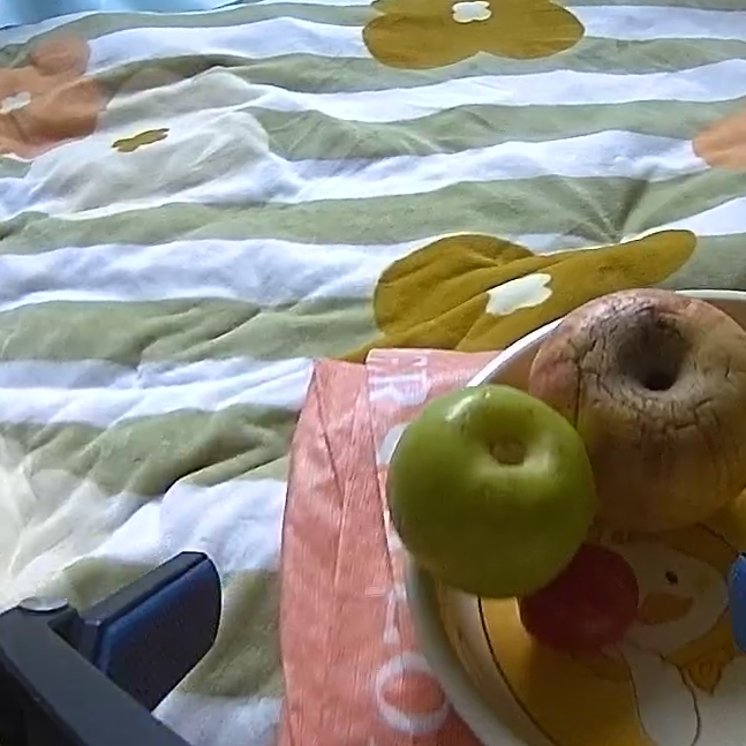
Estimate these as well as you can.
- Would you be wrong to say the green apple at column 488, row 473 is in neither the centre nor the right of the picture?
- yes
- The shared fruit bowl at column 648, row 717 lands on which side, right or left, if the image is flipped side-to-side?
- left
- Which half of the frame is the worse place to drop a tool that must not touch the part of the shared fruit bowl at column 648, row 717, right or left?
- right
